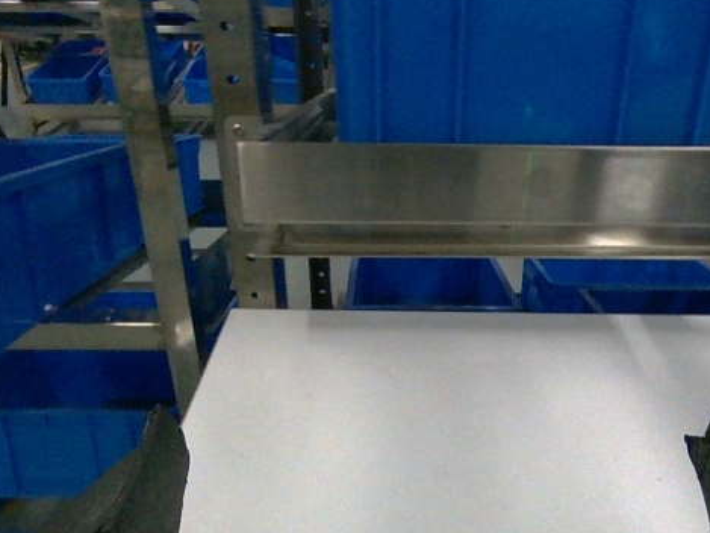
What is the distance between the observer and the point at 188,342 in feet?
2.44

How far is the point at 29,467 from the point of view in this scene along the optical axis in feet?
3.35

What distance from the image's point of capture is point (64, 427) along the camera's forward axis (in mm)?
992

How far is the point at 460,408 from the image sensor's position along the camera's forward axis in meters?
0.50

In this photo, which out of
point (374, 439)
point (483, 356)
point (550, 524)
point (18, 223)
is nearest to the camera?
point (550, 524)

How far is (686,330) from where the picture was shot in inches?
23.53

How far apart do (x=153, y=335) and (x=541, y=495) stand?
501 millimetres

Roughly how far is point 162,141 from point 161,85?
2.13 inches

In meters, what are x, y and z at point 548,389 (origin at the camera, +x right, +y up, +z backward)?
(0.170, -0.108, -0.522)

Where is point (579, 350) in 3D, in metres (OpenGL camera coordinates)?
(0.215, -0.081, -0.574)

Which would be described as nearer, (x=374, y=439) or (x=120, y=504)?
(x=120, y=504)

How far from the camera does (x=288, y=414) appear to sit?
1.635 ft

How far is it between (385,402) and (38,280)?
448mm

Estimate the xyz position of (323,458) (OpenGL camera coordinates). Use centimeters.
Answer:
(-2.4, -14.4, -45.3)

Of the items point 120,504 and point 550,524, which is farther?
point 550,524

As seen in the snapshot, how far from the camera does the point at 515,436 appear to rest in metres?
0.47

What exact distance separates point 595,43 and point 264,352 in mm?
395

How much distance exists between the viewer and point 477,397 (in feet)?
1.69

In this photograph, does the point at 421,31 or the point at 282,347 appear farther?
the point at 282,347

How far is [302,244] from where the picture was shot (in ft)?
1.92

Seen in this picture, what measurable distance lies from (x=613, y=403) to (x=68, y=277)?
65.3cm

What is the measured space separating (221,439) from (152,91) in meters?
0.35

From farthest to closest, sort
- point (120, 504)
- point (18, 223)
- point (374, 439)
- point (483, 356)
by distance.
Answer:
1. point (18, 223)
2. point (483, 356)
3. point (374, 439)
4. point (120, 504)
